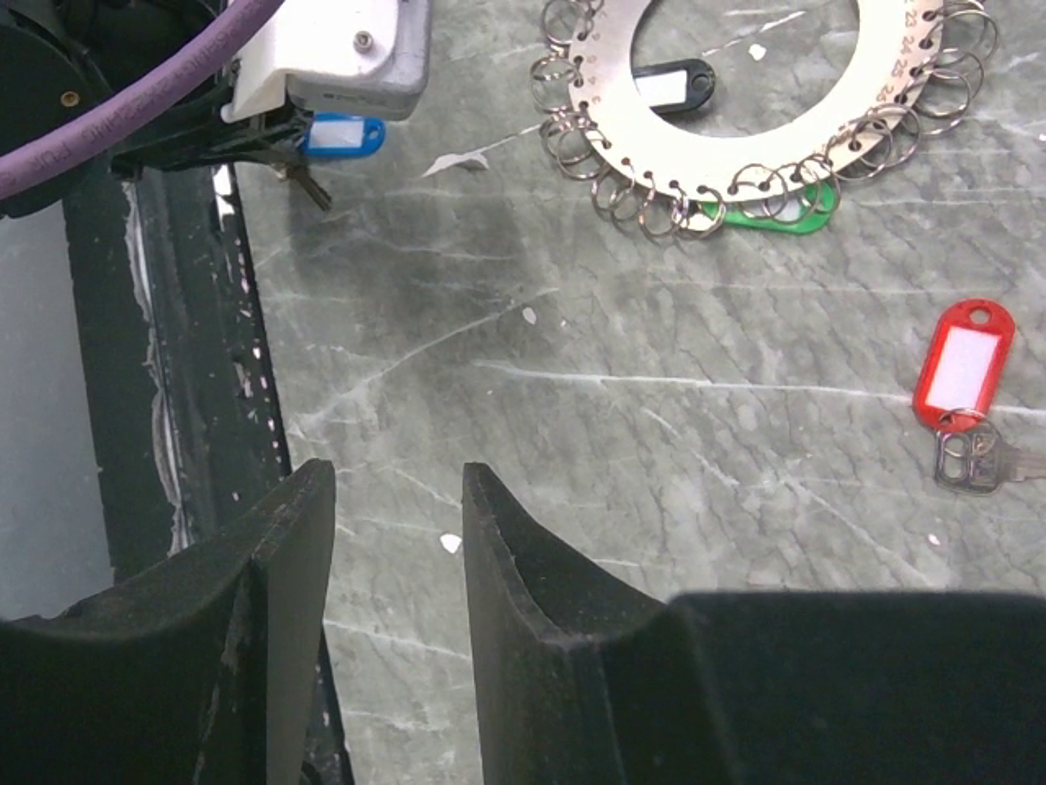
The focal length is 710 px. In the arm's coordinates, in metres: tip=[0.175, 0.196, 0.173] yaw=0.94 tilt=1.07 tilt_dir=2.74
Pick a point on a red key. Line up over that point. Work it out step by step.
Red key: at (973, 336)
Spot straight below the gripper: (558, 487)
Gap right in the image ~ 0.150 m
Gap up in the image ~ 0.053 m
Image right, in the arm's axes = (cos(yaw), sin(yaw)) = (cos(0.94), sin(0.94)) = (0.590, 0.808)
Image up, in the arm's axes = (-sin(yaw), cos(yaw)) = (-0.808, 0.590)
Move = gap right * image right + gap up * image up = 0.150 * (0.590, 0.808) + 0.053 * (-0.808, 0.590) = (0.046, 0.152) m
New position = tip + move = (0.175, 0.196) + (0.046, 0.152) = (0.221, 0.348) m
Distance to move = sqrt(0.046**2 + 0.152**2) = 0.159 m
Already lined up (within 0.02 m)? 0.159 >= 0.02, so no
